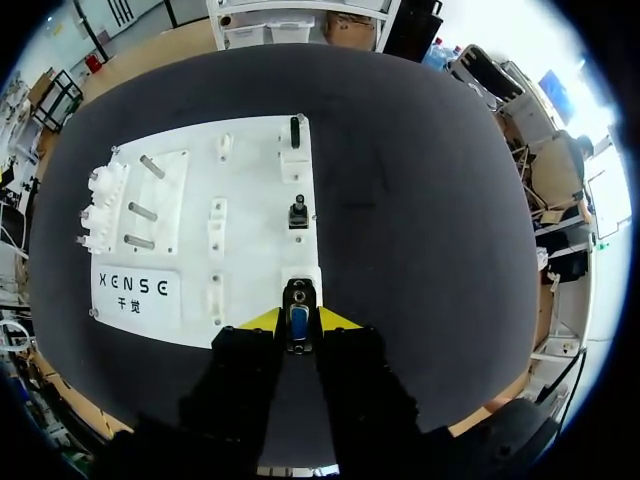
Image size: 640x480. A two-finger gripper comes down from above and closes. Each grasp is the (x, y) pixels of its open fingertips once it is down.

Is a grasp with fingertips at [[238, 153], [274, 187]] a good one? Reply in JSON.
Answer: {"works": false, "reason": "misses"}

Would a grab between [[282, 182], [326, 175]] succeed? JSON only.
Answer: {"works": false, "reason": "slips"}

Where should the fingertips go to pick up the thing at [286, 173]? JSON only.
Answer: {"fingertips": [[269, 139], [319, 150]]}

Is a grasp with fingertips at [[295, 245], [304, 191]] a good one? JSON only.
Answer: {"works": true}

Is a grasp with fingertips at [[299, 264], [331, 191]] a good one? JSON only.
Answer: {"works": false, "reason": "slips"}

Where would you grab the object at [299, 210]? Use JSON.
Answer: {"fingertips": [[277, 216], [319, 217]]}

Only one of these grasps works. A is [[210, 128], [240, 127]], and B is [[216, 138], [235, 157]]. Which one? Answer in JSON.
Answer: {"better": "B", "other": "misses"}

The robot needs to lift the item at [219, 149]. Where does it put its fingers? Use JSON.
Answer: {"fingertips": [[210, 148], [239, 147]]}

